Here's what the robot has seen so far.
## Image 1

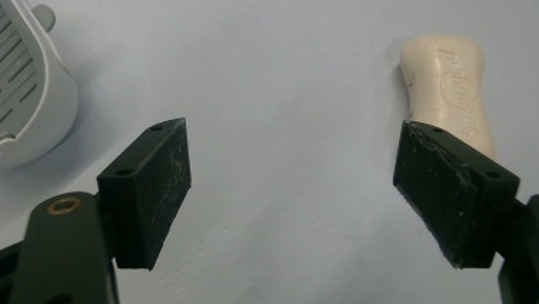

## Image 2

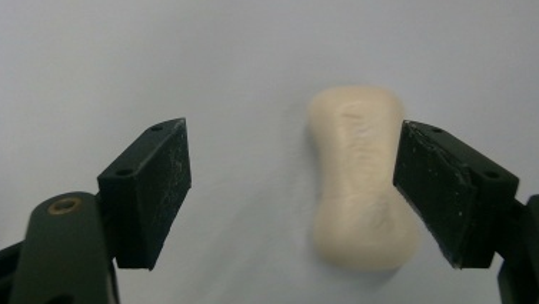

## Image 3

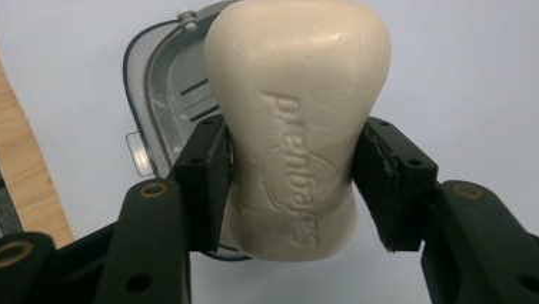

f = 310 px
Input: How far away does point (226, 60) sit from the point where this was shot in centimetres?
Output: 8.5
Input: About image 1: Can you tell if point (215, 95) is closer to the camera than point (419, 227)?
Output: no
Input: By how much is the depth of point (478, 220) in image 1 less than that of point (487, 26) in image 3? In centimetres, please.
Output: 13.2
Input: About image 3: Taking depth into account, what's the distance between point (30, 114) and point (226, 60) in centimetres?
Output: 17.9
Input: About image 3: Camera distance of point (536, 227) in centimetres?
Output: 19.2
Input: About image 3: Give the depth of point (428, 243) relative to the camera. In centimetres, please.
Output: 7.7
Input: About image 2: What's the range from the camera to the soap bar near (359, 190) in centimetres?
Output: 14.7
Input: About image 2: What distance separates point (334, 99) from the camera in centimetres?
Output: 16.0
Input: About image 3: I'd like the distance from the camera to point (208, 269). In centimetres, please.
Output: 18.9
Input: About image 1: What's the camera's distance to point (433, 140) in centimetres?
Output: 8.9
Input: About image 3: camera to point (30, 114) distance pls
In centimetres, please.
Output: 19.6
